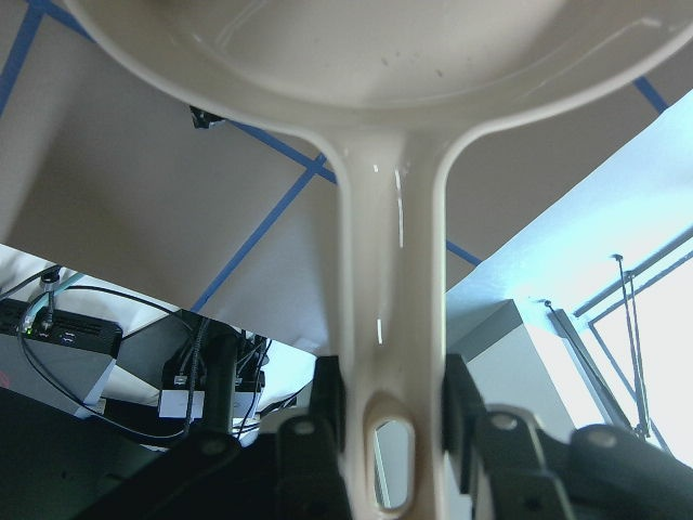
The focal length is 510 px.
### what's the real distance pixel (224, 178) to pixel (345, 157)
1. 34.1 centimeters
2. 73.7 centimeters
1

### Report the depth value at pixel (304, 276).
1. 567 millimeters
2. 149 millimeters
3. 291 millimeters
1

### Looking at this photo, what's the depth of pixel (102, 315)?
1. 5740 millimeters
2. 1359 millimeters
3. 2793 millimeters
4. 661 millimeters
4

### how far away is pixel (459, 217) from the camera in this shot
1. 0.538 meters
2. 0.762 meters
1

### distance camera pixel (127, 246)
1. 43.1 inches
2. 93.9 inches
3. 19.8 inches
3

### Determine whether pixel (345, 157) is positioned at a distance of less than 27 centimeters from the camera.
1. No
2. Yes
2

